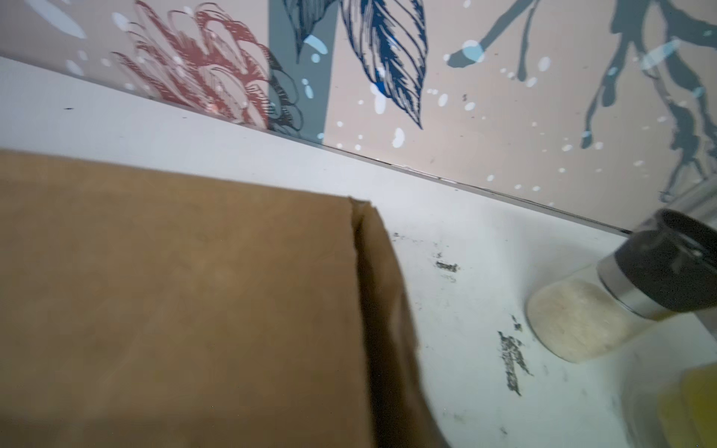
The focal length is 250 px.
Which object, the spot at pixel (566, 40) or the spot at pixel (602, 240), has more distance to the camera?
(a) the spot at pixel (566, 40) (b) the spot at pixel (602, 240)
(b)

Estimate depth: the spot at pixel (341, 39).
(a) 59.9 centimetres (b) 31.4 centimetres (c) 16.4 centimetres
(b)

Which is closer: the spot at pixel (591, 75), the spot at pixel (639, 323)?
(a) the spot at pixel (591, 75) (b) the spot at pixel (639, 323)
(b)

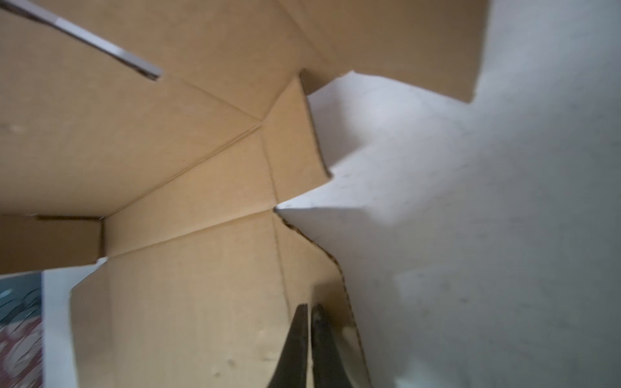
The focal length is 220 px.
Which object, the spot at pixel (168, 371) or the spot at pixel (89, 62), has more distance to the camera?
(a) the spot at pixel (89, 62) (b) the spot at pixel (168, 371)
(b)

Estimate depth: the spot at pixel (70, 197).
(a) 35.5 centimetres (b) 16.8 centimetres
(b)

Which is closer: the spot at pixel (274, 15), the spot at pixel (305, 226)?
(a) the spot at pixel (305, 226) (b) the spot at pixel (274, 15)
(b)

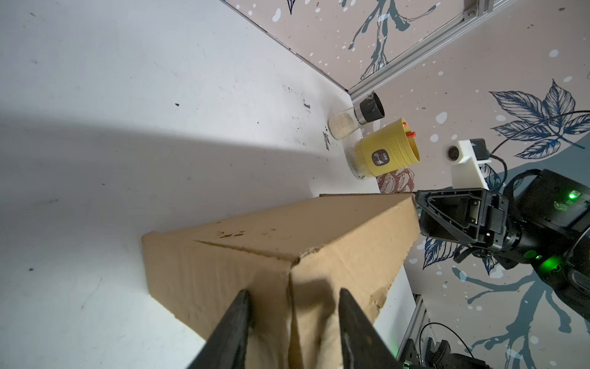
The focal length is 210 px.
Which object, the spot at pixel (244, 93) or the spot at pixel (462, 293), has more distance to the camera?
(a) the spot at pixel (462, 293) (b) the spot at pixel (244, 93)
(a)

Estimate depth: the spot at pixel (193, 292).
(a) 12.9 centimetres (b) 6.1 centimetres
(a)

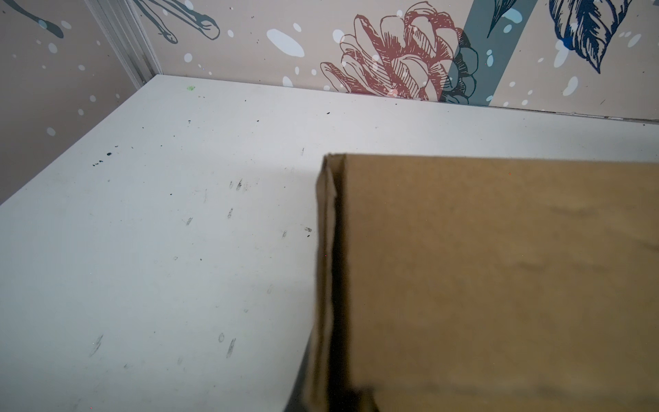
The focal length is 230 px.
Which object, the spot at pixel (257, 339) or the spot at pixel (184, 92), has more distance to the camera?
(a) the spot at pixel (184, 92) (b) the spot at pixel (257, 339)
(a)

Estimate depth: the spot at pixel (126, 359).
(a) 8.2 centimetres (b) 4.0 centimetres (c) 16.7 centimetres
(c)

